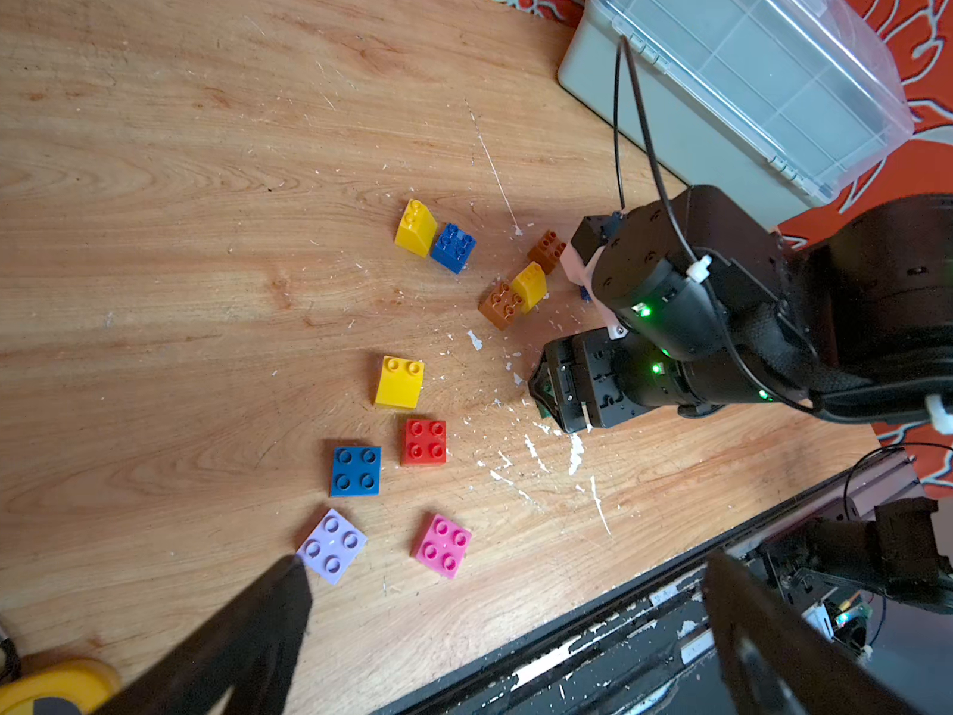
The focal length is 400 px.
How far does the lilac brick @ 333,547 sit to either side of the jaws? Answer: 0.110 metres left, more or less.
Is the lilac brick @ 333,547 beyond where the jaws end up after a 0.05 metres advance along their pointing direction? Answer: yes
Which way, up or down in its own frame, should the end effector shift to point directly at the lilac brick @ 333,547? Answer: The gripper should go down.
